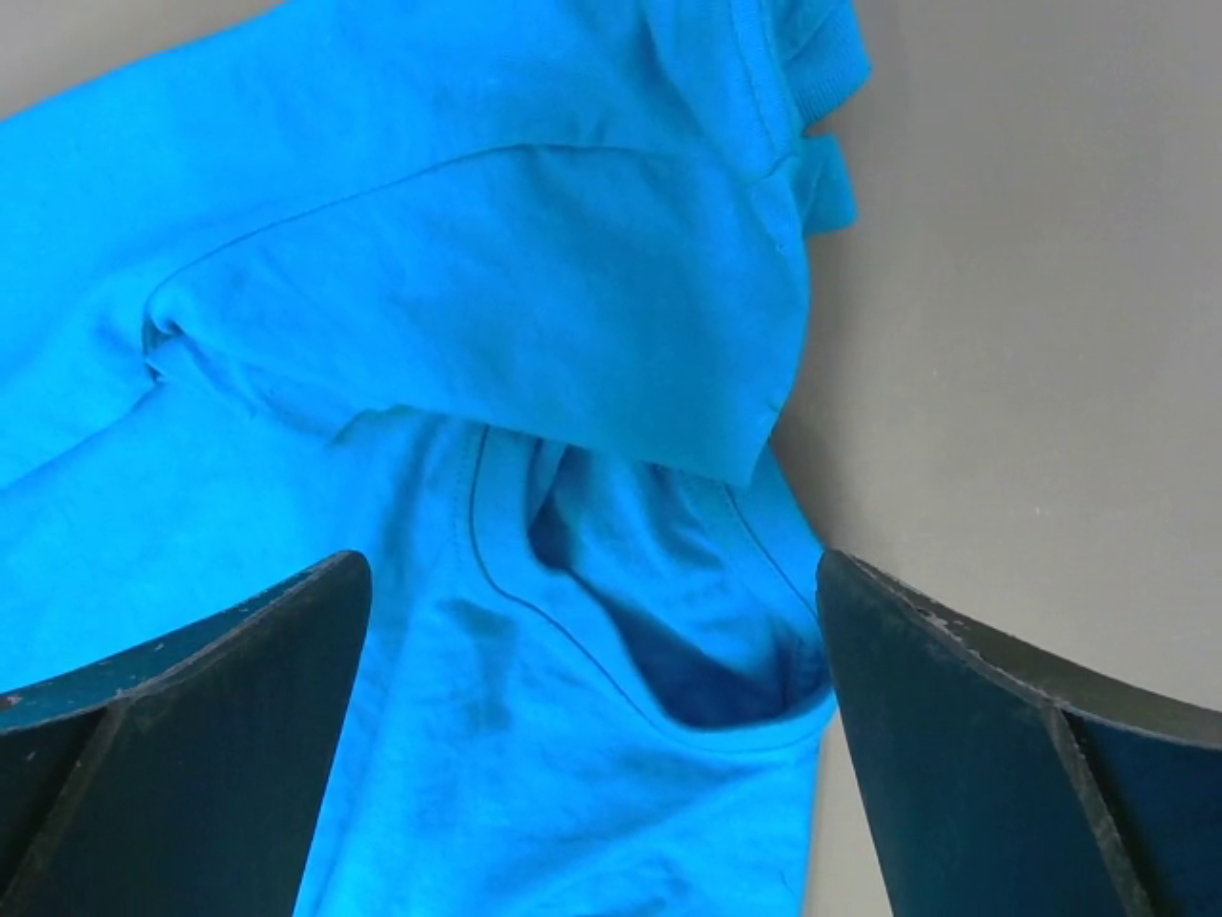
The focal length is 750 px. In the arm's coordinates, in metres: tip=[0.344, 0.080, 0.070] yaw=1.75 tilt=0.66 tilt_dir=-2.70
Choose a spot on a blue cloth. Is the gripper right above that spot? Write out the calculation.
Blue cloth: at (430, 287)
Spot straight below the gripper: (628, 503)
Gap right in the picture: about -0.044 m
Gap up in the picture: about 0.053 m
Picture right, in the arm's axes = (cos(yaw), sin(yaw)) = (cos(1.75), sin(1.75)) = (-0.178, 0.984)
Picture up, in the arm's axes = (-sin(yaw), cos(yaw)) = (-0.984, -0.178)
Move = gap right * picture right + gap up * picture up = -0.044 * (-0.178, 0.984) + 0.053 * (-0.984, -0.178) = (-0.044, -0.053) m
Target = tip + move = (0.344, 0.080) + (-0.044, -0.053) = (0.300, 0.027) m
Distance to move = sqrt((-0.044)^2 + (-0.053)^2) = 0.069 m
Lined up (within 0.02 m)? 0.069 >= 0.02, so no
